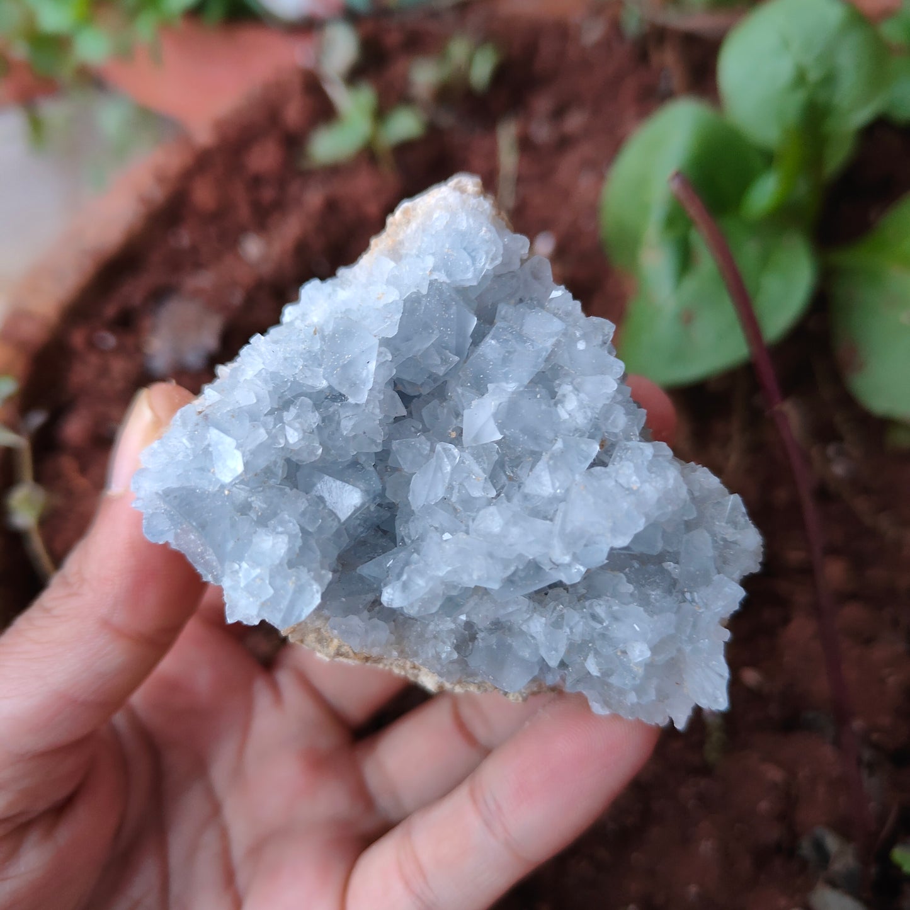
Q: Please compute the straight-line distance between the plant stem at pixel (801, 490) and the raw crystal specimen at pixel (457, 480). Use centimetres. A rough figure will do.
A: I'd say 9 cm.
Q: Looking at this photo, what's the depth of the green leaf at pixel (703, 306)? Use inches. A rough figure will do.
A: Roughly 11 in from the viewpoint.
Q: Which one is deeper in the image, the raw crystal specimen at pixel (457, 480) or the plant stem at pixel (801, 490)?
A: The plant stem is further away.
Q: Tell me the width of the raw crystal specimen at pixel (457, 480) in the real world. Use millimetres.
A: 91 mm, roughly.
